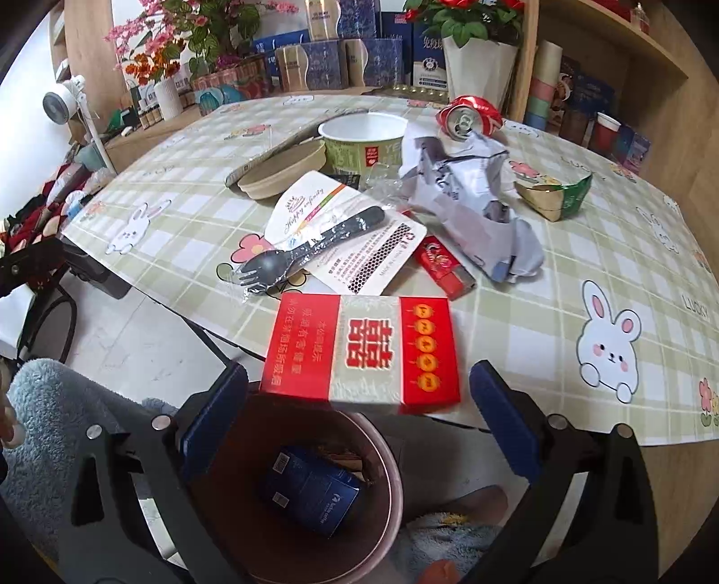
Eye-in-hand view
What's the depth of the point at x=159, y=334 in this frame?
Roughly 715 mm.
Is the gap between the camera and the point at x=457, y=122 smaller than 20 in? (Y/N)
Y
